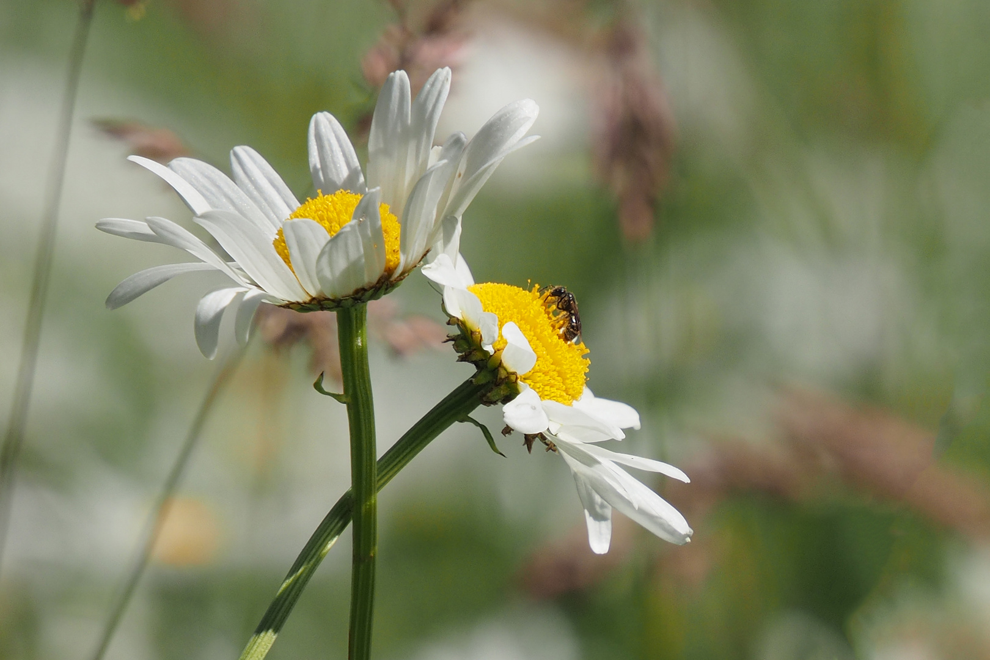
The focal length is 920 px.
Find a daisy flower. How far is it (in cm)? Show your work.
Position in the image: (335, 220)
Edges: (109, 297), (536, 113)
Size in pixels = sqrt((536 - 109)^2 + (297 - 113)^2) = 465 px
Actual size ≈ 5.0 cm
Distance = focal length * actual size / size in pixels = 920 * 5.0 / 465 = 9.9 cm
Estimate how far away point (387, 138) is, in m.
0.106
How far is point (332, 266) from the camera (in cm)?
9.0
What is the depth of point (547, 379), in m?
0.108
